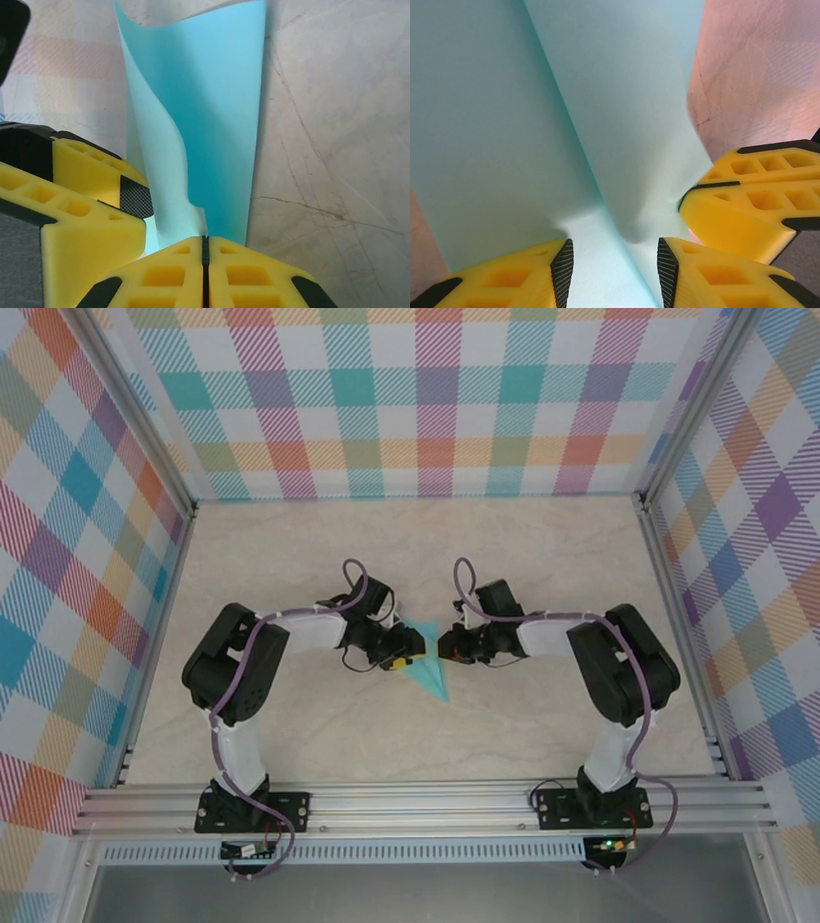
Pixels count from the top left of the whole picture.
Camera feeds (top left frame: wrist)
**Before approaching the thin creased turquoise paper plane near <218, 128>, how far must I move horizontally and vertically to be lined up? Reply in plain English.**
Move 0.2 in right and 1.5 in up to align with the thin creased turquoise paper plane near <218, 128>.

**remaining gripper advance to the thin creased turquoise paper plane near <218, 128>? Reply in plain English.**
0.9 in from the fingertips.

